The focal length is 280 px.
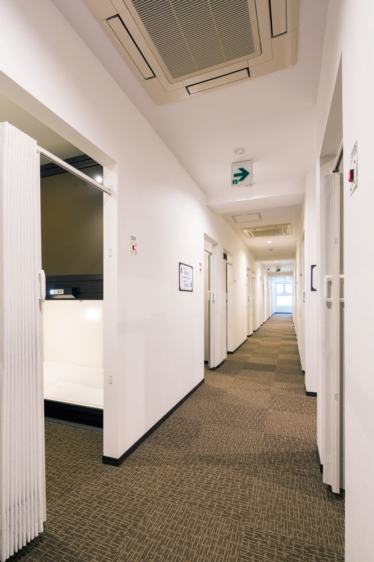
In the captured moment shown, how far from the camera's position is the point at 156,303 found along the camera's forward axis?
2.90 meters

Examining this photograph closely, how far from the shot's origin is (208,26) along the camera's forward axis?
5.73ft

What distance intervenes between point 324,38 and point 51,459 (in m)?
3.64

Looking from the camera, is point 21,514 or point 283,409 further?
point 283,409

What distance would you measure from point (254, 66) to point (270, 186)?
2.26m

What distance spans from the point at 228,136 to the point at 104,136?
1514mm

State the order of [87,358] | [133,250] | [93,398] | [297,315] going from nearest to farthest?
[133,250] < [93,398] < [87,358] < [297,315]

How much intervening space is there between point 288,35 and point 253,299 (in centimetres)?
947

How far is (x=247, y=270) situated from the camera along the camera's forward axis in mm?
9414

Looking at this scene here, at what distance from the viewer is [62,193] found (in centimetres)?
319

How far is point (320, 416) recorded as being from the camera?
85.0 inches

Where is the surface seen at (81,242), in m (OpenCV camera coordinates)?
(-1.13, -0.41, 3.03)

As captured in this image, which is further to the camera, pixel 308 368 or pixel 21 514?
pixel 308 368

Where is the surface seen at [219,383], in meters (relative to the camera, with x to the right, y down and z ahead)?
(0.50, 1.58, 4.36)

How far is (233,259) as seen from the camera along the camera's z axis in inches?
270

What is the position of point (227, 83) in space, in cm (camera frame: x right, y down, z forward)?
(32, -155, 223)

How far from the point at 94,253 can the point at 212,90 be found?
1.83 m

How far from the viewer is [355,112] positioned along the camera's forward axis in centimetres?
96

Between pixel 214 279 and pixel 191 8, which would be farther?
pixel 214 279

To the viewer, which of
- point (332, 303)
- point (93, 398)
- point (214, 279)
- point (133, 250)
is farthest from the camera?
point (214, 279)

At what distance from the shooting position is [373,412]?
0.81 metres

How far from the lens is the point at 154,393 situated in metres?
2.83

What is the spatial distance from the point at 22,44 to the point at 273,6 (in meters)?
1.40
